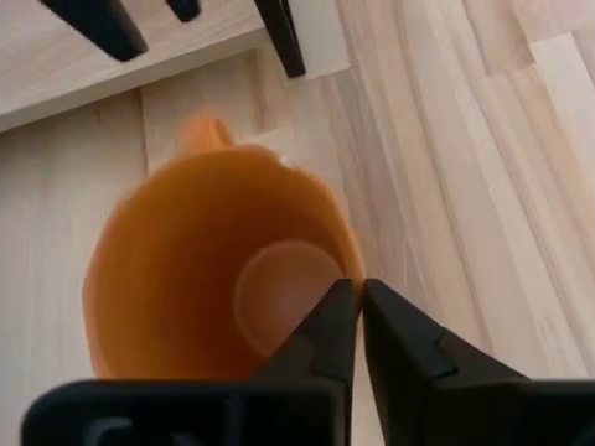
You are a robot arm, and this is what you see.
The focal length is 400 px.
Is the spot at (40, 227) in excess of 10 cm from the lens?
yes
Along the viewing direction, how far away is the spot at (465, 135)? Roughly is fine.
21 cm
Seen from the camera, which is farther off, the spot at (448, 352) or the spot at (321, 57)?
the spot at (321, 57)
